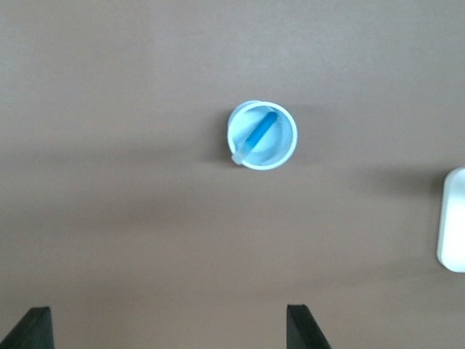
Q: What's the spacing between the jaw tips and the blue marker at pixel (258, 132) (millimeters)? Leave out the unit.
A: 420
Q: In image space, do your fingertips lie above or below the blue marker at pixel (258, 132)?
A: below
